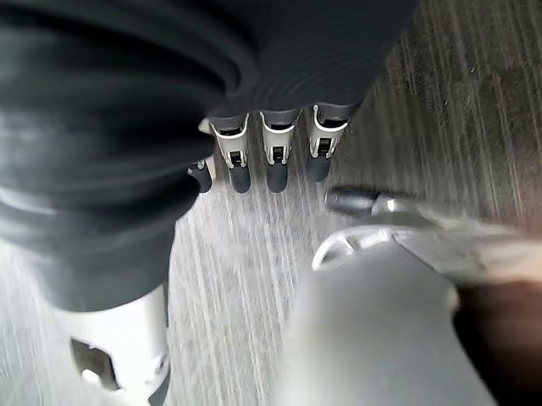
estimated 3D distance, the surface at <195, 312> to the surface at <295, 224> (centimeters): 30.6
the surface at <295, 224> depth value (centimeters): 58.5
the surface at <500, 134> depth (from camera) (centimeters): 54.3
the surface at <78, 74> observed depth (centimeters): 3.2
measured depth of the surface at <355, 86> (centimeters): 8.9
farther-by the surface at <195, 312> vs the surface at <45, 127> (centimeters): 58.2
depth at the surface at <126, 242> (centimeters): 4.4
